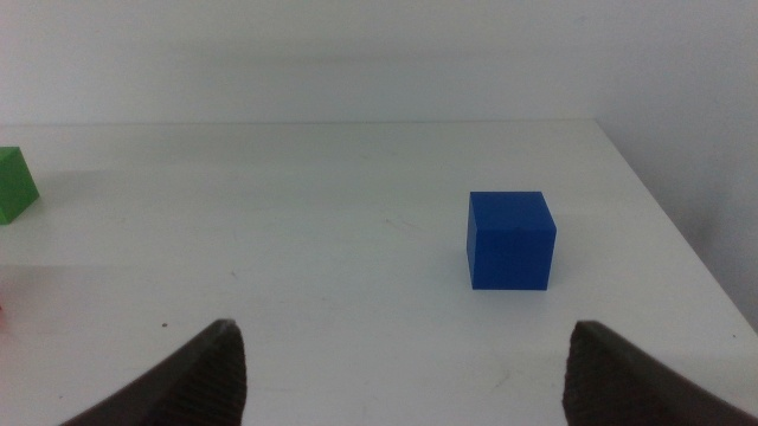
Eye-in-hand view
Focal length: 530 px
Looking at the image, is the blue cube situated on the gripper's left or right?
Going by the photo, right.
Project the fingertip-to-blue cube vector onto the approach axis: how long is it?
Approx. 22.3 cm.
